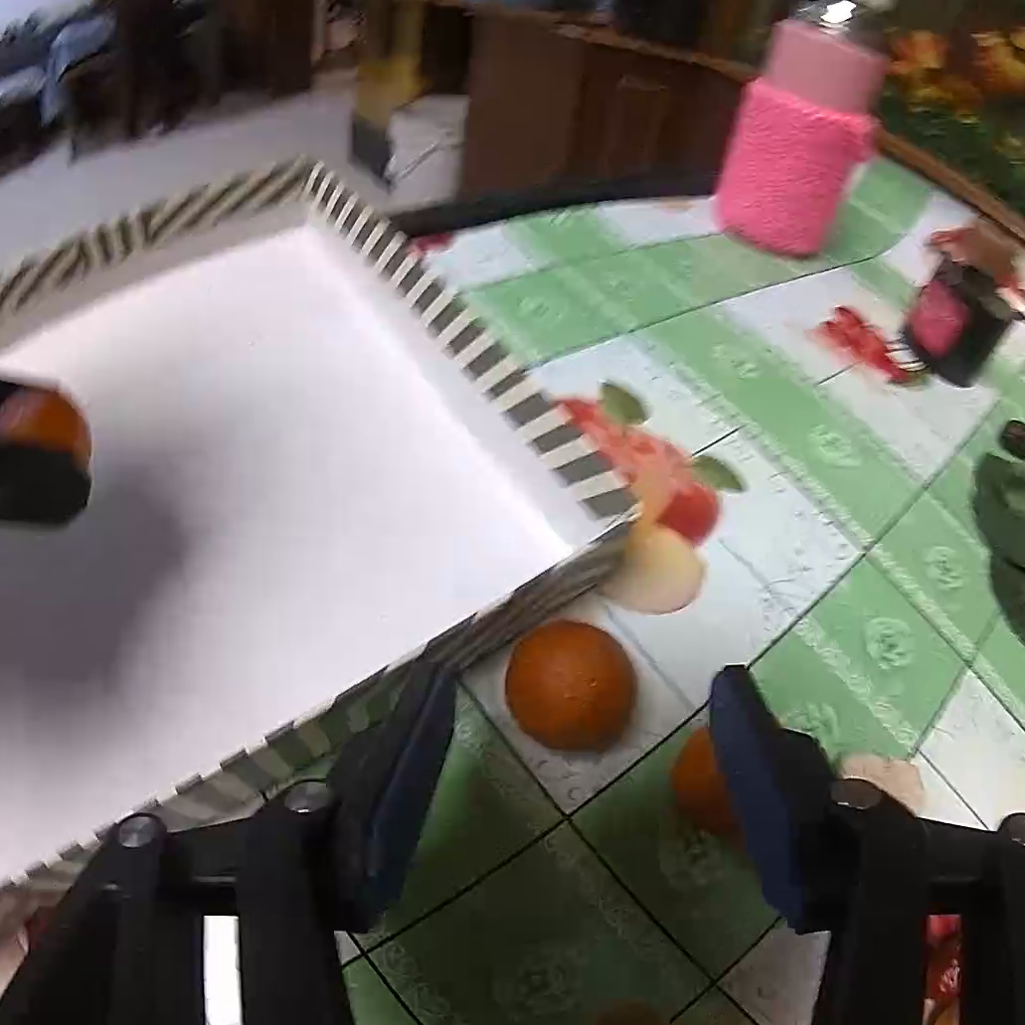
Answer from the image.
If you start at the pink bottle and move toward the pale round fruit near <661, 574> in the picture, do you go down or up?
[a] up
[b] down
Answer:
b
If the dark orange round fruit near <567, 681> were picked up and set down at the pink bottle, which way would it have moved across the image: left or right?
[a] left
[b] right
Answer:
b
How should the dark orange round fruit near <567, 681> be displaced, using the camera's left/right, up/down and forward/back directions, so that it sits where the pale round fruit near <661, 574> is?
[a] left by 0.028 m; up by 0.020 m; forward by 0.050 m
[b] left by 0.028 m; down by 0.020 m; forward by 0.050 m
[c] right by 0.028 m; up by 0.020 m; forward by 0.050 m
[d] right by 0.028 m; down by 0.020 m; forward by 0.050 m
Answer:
c
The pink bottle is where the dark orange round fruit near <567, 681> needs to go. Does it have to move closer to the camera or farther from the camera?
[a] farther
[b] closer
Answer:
a
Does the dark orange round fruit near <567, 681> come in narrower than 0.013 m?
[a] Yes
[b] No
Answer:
b
